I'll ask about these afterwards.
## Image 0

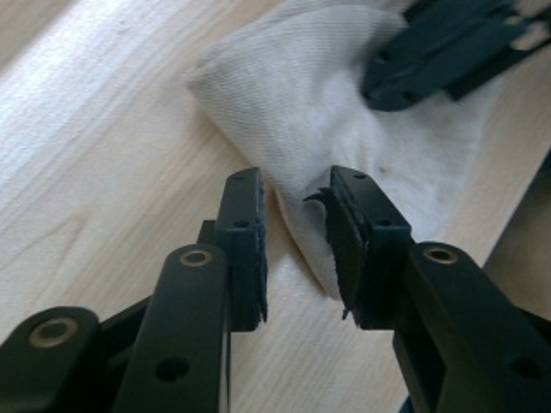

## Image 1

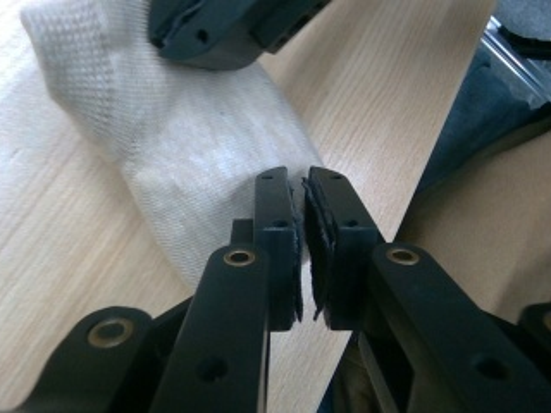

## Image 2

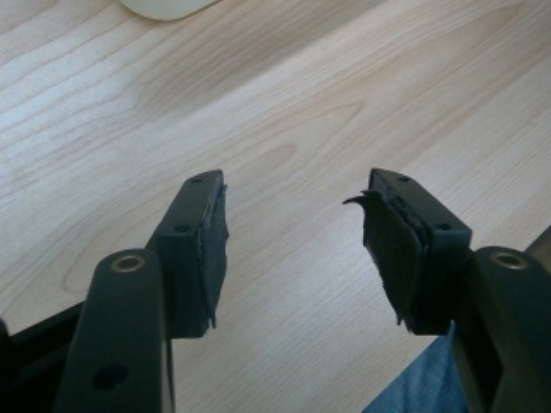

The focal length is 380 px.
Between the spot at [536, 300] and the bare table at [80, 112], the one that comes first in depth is the spot at [536, 300].
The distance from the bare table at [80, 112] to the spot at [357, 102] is 6 inches.
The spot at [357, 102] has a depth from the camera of 8 inches.
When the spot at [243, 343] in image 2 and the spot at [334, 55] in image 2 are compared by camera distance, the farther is the spot at [334, 55] in image 2.
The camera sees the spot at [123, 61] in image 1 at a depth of 3 inches.
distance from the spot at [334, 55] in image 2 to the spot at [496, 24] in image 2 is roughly 5 inches
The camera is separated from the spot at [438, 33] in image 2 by 9 inches.
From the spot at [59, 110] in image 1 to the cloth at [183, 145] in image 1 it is 2 inches.
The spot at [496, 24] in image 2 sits 10 inches from the camera.
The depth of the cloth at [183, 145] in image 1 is 3 inches.
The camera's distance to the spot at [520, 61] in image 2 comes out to 10 inches.
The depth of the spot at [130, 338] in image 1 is 2 inches.
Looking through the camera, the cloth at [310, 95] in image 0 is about 4 inches away.
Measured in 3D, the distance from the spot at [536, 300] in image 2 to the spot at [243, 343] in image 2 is 5 inches.
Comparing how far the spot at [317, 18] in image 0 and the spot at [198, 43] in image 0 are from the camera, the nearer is the spot at [317, 18] in image 0.
